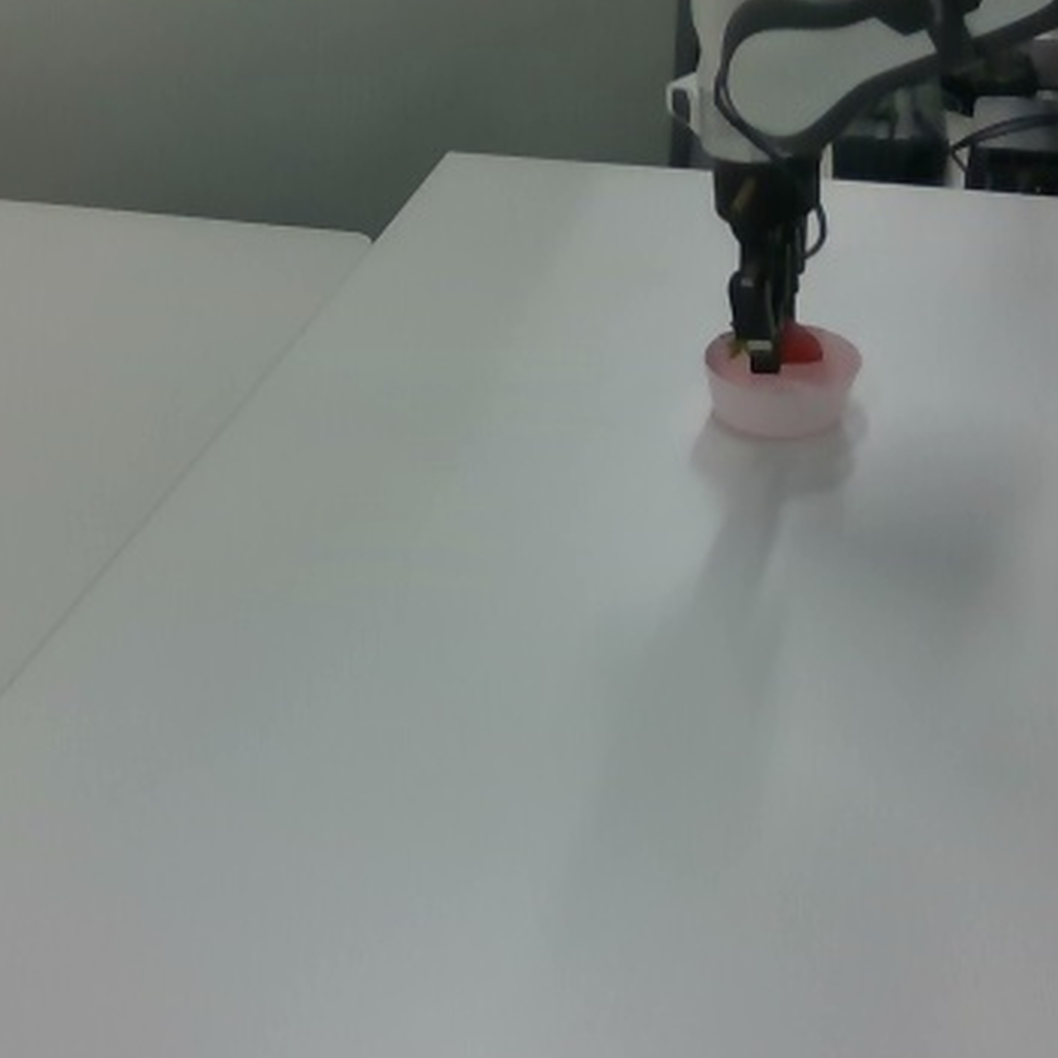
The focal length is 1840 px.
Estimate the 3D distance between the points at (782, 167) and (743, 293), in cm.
9.0
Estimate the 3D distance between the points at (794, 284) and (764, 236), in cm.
9.4
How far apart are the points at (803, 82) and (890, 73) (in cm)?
5.2
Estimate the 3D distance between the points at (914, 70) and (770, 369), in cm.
33.6
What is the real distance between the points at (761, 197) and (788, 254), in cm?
5.8
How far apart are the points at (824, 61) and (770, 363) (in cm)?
31.8
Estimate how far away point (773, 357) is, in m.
1.380
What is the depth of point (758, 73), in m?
1.118
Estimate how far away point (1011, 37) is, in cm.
103.0
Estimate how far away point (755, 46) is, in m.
1.114
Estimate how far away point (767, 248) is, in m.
1.316
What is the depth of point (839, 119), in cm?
111.6
